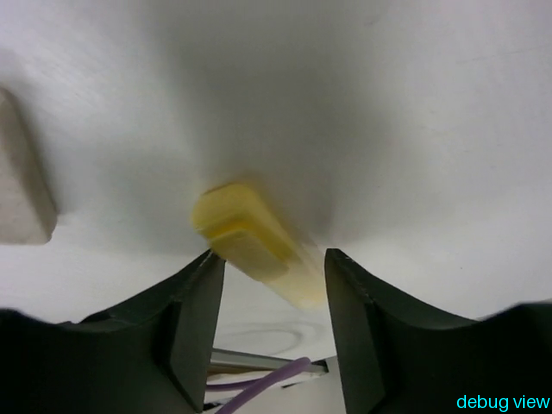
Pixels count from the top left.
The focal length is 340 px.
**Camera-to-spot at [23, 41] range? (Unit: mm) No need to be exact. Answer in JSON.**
{"estimate_mm": 67}

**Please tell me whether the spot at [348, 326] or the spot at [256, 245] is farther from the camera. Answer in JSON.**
{"estimate": "spot at [256, 245]"}

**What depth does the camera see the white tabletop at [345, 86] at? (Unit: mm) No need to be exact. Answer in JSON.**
{"estimate_mm": 85}

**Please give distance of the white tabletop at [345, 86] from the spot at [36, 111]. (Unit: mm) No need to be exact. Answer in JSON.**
{"estimate_mm": 74}

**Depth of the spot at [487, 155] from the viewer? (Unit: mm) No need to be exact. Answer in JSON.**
{"estimate_mm": 114}

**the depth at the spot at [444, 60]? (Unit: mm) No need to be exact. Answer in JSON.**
{"estimate_mm": 81}

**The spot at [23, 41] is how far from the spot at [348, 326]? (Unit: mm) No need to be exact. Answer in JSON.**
{"estimate_mm": 101}

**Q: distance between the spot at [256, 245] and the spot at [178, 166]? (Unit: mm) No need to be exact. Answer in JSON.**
{"estimate_mm": 37}

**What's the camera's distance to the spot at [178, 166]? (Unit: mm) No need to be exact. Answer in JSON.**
{"estimate_mm": 101}

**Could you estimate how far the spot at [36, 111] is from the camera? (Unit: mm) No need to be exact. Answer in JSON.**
{"estimate_mm": 79}

